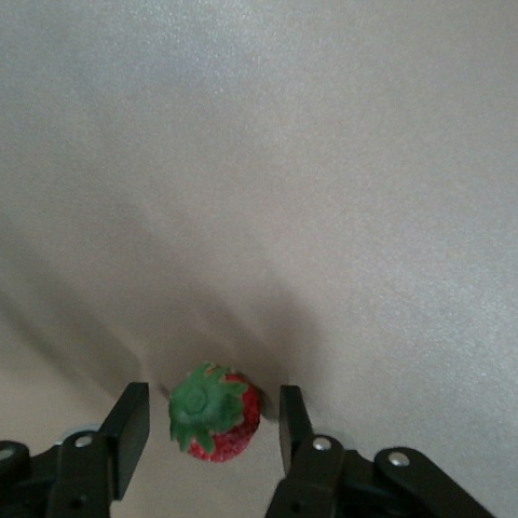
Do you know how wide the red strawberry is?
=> 3.1 cm
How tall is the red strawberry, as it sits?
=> 2.6 cm
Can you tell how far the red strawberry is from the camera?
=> 13.5 cm
